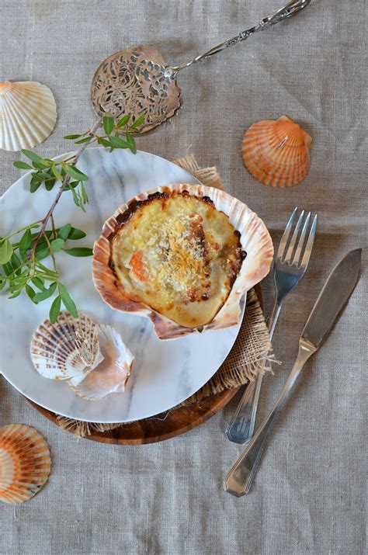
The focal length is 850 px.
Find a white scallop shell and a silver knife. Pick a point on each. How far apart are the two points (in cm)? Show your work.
White scallop shell: at (107, 367), depth ≈ 61.2 cm
Silver knife: at (307, 348), depth ≈ 64.6 cm
Offset in the image plane ≈ 15.0 cm
Depth offset = 64.6 − 61.2 = 3.4 cm
Distance = √(offset in the image plane² + depth offset²) = √(15.0² + 3.4²) = 15.4 cm
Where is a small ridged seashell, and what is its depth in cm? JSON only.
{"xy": [66, 348], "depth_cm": 60.0}
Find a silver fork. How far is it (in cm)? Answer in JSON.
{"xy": [284, 286], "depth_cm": 64.1}
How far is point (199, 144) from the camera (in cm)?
65.2
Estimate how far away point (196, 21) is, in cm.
65.5
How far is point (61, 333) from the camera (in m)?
0.599
